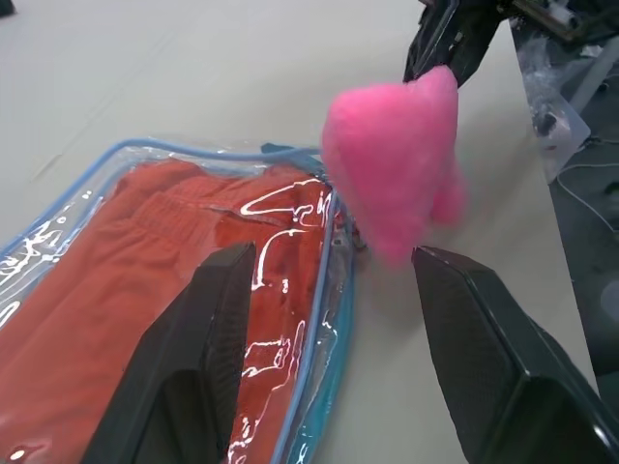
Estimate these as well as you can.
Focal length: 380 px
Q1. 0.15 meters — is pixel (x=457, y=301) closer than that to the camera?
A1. yes

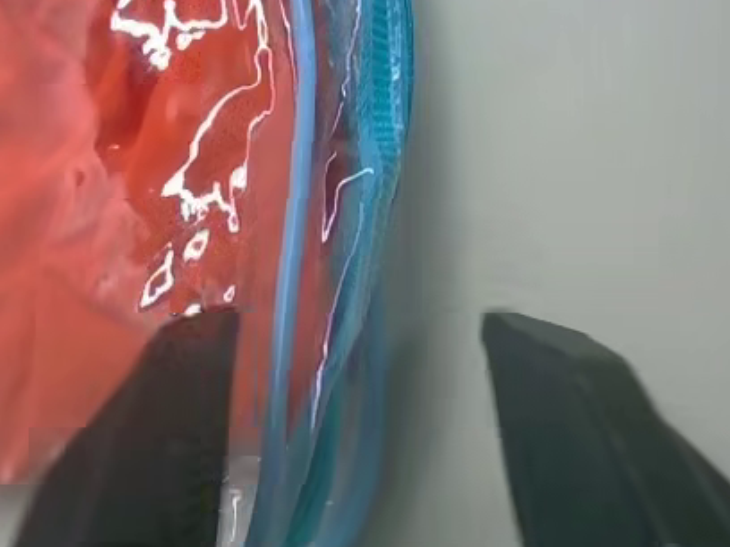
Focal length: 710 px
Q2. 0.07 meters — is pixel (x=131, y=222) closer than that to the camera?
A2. no

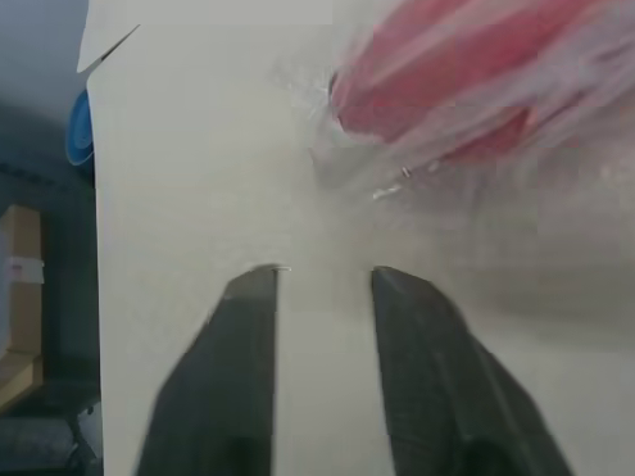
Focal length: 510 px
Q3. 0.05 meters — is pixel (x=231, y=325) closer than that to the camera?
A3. no

